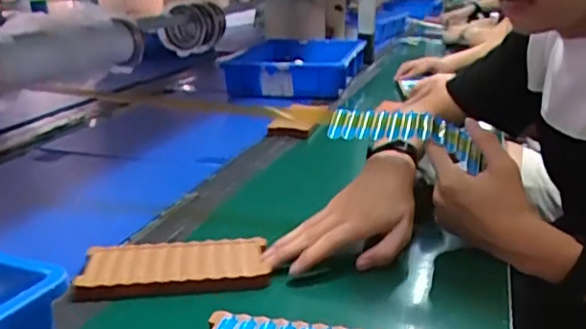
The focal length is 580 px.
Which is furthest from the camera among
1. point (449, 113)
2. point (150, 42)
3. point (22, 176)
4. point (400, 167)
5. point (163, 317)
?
point (150, 42)

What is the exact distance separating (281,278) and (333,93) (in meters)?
0.66

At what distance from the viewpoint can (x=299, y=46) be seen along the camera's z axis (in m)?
1.49

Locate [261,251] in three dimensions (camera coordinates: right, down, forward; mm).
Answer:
(-31, 85, 574)

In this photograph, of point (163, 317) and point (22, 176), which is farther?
point (22, 176)

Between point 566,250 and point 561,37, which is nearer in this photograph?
point 566,250

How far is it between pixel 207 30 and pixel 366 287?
83.3cm

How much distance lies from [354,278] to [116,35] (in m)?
0.64

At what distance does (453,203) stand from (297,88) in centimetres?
67.8

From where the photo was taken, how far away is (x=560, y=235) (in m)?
0.54

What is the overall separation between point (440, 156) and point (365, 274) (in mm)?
137

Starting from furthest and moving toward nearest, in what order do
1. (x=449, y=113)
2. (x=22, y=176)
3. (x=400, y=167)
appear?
(x=22, y=176)
(x=449, y=113)
(x=400, y=167)

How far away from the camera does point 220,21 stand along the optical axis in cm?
127.6

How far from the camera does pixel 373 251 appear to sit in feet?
1.82

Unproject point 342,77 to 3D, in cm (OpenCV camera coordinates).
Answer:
(10.2, -17.9, 120.5)

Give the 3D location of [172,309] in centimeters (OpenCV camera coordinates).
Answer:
(-10.6, 12.8, 51.4)

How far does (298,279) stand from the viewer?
21.61 inches

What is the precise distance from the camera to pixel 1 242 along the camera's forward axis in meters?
1.18

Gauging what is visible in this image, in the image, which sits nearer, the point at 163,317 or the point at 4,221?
the point at 163,317

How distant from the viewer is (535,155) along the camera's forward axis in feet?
3.72

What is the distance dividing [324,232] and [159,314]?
169 millimetres

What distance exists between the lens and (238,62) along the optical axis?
118.6 centimetres

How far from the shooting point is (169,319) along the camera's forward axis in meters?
0.51
